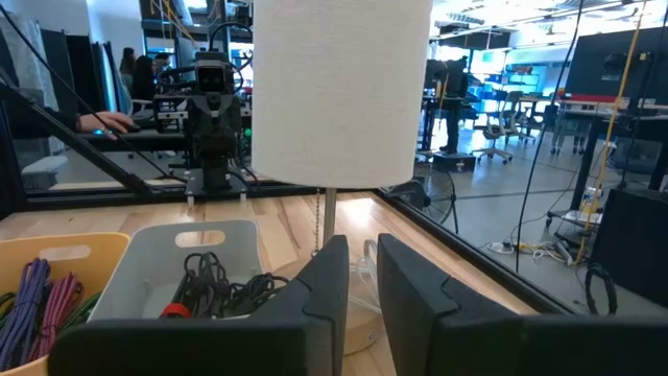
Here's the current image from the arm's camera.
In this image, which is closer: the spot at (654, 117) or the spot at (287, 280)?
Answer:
spot at (287, 280)
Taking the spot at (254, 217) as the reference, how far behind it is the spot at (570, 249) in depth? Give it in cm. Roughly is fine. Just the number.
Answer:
158
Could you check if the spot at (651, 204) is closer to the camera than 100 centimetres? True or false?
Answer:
false
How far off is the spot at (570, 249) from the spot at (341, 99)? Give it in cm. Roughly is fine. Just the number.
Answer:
259
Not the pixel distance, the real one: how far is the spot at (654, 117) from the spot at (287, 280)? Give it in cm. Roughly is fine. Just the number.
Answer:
249
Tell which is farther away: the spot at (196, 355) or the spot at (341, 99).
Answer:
spot at (341, 99)
